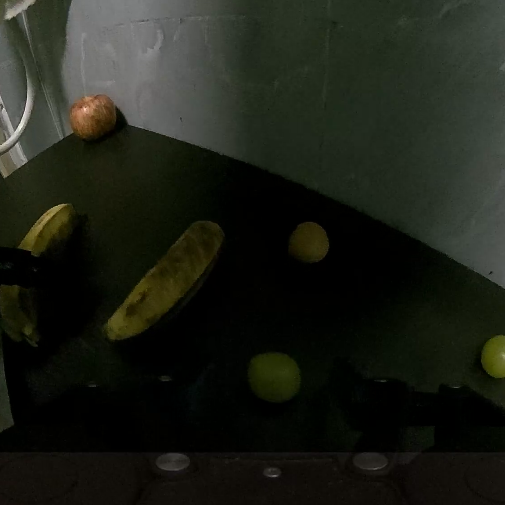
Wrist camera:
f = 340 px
the banana seen at 177,273 camera depth (mm): 186
the green fruit seen at 498,356 range from camera (mm): 161
camera-to-small yellowish round fruit seen at 274,374 distance (mm): 158
the small yellowish round fruit seen at 274,374 real width (mm): 26
